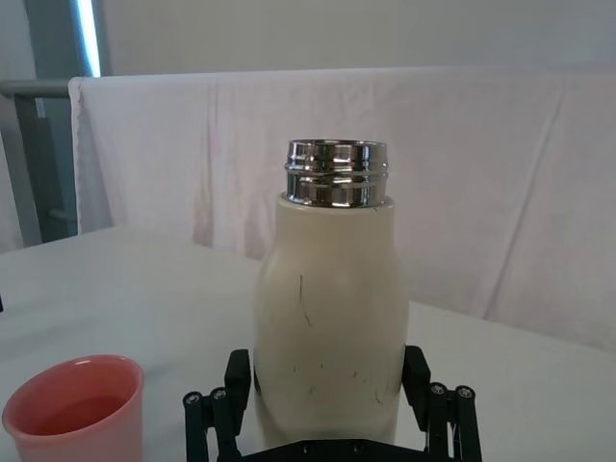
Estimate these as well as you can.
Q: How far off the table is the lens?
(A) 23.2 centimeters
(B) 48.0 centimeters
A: (A)
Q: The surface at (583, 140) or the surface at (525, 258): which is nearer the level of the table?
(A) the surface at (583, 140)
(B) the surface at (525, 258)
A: (B)
